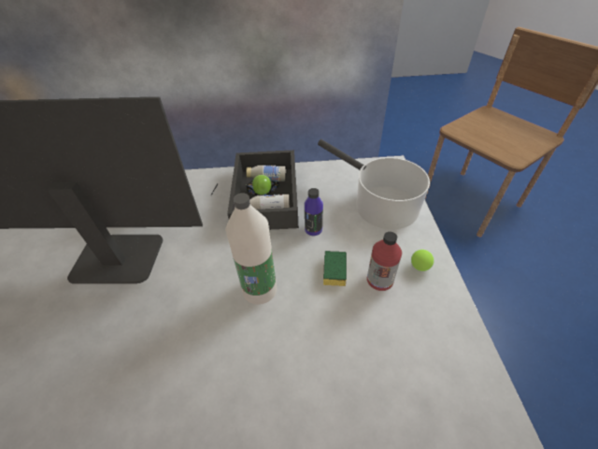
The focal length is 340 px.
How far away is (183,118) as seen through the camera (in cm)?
143.4

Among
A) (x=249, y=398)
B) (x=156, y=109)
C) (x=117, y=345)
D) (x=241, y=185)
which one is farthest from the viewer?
(x=241, y=185)

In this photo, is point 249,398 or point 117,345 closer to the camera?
point 249,398

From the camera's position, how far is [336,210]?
1063 millimetres

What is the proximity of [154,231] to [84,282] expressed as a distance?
0.738ft

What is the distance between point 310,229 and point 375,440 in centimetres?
52.7

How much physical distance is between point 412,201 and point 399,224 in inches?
3.57

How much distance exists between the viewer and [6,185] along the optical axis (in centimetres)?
76.4

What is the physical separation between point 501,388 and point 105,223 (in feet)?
3.169

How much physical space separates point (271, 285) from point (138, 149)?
16.32 inches

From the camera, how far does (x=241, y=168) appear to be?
1.190 m

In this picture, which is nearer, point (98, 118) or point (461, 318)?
point (98, 118)

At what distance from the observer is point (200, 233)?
3.329 feet

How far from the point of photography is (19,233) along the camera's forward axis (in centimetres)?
103.8

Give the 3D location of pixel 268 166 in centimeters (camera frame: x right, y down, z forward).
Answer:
(-9.7, -18.4, 109.2)

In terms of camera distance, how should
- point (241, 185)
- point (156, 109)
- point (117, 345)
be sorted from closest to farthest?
point (156, 109)
point (117, 345)
point (241, 185)

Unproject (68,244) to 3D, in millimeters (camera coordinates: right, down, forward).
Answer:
(-676, 59, 1000)

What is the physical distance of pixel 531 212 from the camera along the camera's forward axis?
194.2 centimetres

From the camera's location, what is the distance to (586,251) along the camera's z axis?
1.741 meters

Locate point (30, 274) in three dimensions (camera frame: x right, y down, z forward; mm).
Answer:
(-732, 136, 928)

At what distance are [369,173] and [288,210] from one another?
0.986 ft

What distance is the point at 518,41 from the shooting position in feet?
5.316
